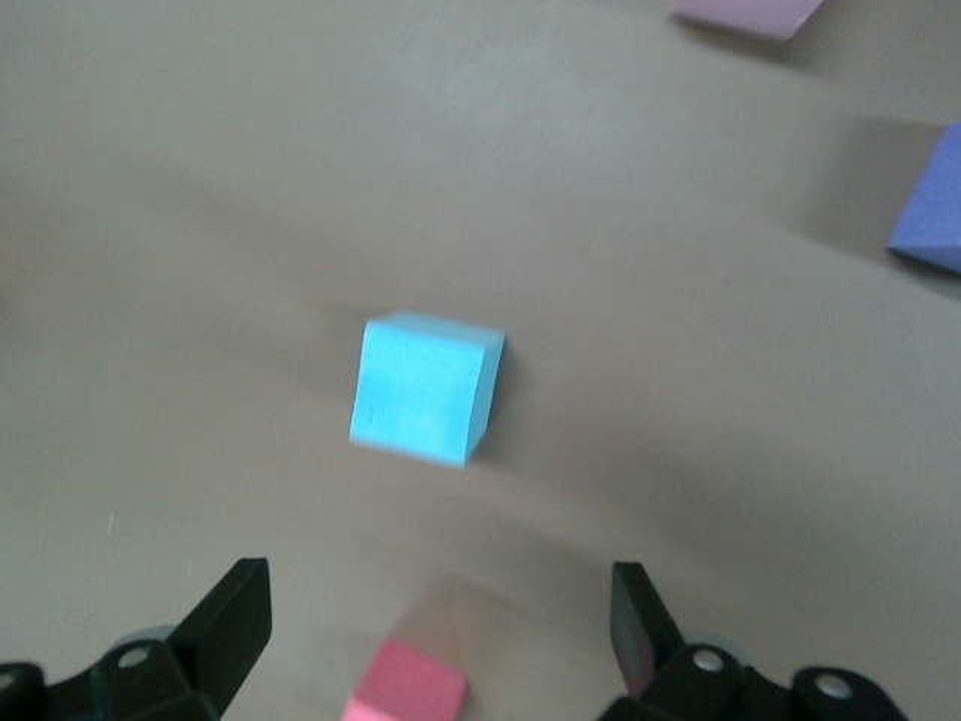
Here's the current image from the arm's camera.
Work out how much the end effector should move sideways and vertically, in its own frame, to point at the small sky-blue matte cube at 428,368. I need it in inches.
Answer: Left by 0.6 in, then up by 1.7 in.
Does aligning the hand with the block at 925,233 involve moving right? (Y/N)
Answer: Y.
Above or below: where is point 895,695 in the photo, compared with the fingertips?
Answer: Below.
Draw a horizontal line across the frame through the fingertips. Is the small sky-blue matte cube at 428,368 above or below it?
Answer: Above.
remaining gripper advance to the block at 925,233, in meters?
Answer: Around 0.096 m.
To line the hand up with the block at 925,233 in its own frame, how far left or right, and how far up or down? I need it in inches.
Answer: Right by 8.0 in, then up by 4.1 in.
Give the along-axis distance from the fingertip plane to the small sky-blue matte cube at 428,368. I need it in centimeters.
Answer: Around 12.2 cm.
